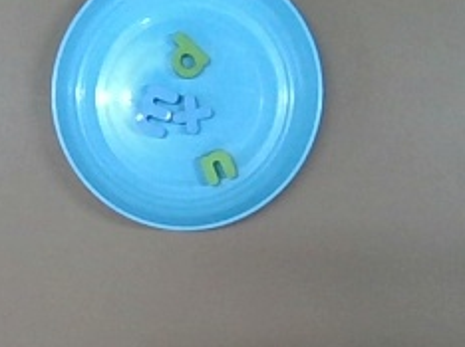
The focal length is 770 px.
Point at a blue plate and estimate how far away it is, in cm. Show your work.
Position in the image: (187, 70)
Edges: (52, 93), (324, 93)
Span in pixels = 324 - 52 = 272 px
Actual span ~ 20.0 cm
Distance = focal length * actual span / span in pixels = 770 * 20.0 / 272 = 56.6 cm
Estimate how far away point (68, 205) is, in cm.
60.6
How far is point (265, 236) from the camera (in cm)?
60.7
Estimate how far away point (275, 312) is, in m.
0.616
